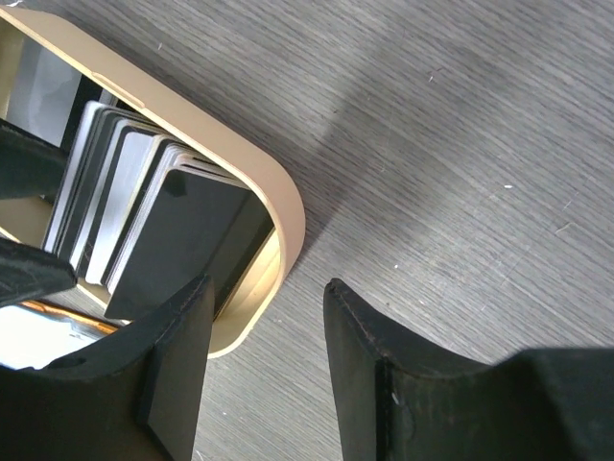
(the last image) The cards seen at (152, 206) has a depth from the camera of 17 centimetres.
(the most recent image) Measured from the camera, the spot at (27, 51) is 19 centimetres away.
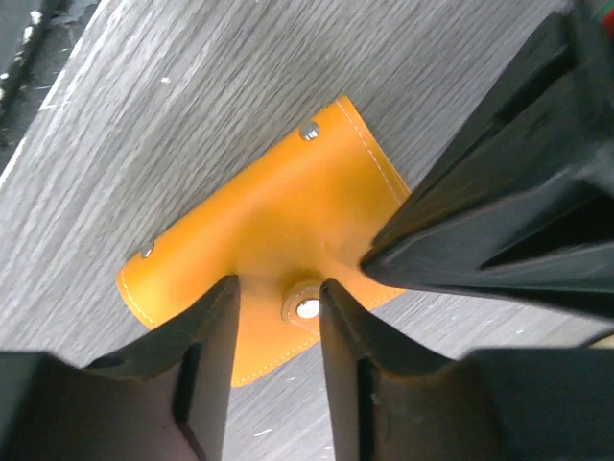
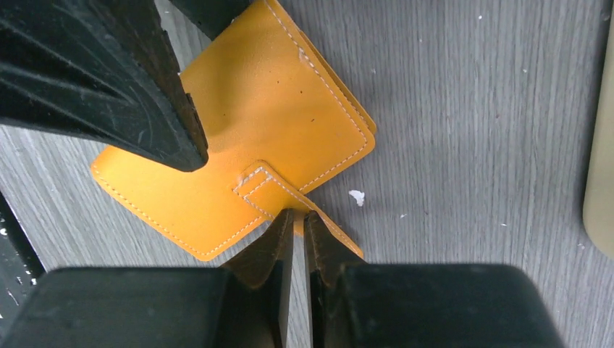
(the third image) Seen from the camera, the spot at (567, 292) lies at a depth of 18 centimetres.
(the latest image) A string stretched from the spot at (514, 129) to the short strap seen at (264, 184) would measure 12 centimetres.
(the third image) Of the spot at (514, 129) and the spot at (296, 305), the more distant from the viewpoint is the spot at (296, 305).
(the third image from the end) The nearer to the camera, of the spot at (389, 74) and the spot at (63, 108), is the spot at (389, 74).
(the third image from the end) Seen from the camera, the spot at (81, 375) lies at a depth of 6 centimetres.
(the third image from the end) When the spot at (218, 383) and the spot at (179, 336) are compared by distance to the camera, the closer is the spot at (179, 336).
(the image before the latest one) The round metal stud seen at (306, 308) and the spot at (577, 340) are 20 centimetres apart.
